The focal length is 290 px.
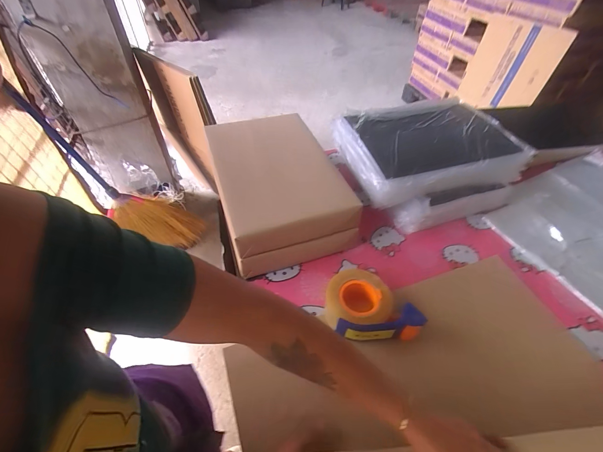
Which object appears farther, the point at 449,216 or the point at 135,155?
the point at 135,155

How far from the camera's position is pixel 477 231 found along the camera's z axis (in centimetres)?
73.7

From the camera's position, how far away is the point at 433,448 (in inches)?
12.77

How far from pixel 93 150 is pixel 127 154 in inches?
5.73

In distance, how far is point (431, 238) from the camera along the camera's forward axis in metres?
0.71

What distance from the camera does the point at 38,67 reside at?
1.15m

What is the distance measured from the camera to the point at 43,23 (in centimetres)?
104.6

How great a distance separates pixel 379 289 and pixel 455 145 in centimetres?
45.8

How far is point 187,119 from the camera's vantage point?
1456mm

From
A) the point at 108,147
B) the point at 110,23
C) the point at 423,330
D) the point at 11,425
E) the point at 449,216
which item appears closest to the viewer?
the point at 11,425

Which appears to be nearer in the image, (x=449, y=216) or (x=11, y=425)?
(x=11, y=425)

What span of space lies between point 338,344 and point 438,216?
487mm

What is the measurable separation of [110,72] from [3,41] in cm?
32.0

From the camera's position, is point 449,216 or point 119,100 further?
point 119,100

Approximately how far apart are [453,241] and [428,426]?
1.527 feet

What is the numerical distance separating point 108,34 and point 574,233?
1.64m

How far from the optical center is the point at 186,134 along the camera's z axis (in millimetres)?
1587

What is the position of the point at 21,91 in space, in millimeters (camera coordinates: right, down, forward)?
(-983, -474, 1033)

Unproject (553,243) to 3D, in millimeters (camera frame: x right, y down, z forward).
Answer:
(602, 42, 701)

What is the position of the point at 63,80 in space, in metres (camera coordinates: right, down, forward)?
(-0.964, -0.591, 1.192)

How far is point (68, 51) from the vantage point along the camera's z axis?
113.0cm

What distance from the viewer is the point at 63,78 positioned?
3.911 feet

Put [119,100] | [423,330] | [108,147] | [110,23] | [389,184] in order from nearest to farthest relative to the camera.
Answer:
[423,330] → [389,184] → [110,23] → [119,100] → [108,147]
